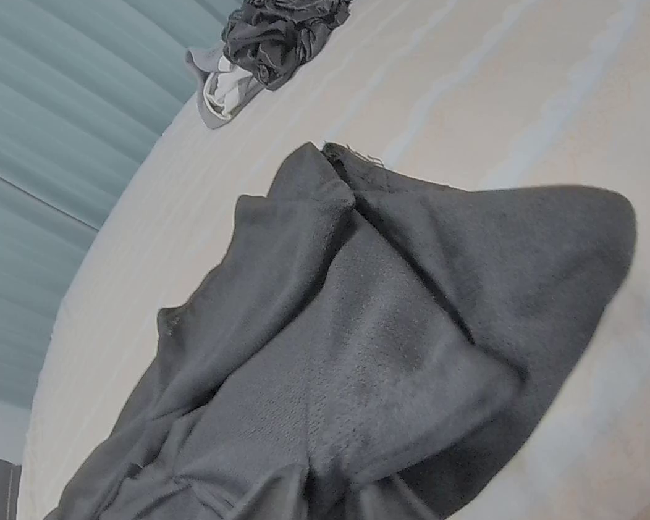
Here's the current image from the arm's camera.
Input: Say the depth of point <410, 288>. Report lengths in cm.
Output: About 12.3 cm
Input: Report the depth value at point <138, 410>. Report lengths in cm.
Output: About 22.0 cm
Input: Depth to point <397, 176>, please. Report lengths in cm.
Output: About 16.2 cm
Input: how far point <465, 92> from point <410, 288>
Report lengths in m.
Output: About 0.126 m
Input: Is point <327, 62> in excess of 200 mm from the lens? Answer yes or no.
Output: Yes
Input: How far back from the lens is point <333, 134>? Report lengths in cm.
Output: About 23.6 cm
